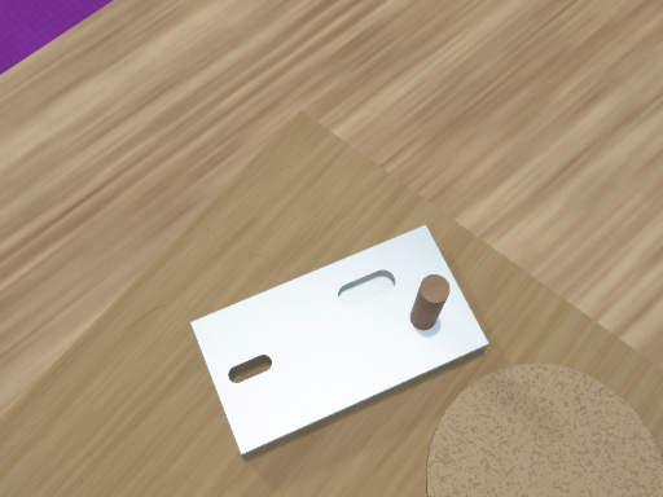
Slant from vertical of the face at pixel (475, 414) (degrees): 90
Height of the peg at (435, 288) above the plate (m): 0.037
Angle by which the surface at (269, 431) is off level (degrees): 0
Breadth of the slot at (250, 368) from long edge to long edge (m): 0.007
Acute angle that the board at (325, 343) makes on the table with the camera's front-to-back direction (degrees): 66
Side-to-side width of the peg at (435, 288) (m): 0.011
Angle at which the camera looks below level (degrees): 69
